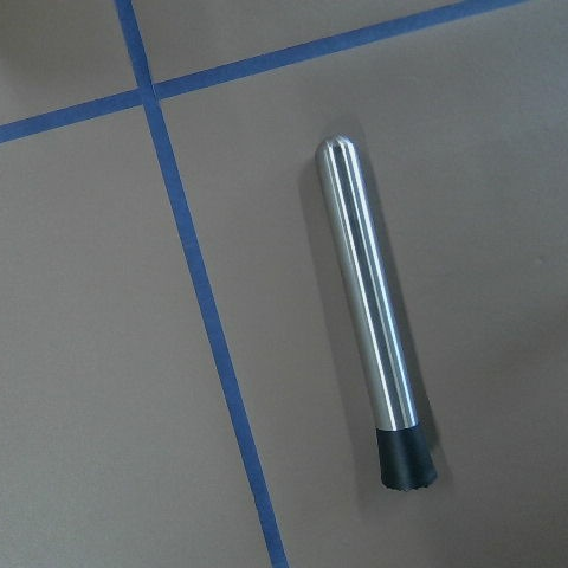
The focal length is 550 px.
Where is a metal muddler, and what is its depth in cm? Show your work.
Pixel: (402, 449)
Edge pixels: (326, 140), (411, 488)
Span in the image = √((411 - 326)² + (488 - 140)²) = 358 px
Physical span ≈ 21.1 cm
Distance = focal length × physical span / span in the image = 550 × 21.1 / 358 = 32.4 cm
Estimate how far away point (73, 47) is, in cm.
32.5
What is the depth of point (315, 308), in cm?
33.8
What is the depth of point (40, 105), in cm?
32.6
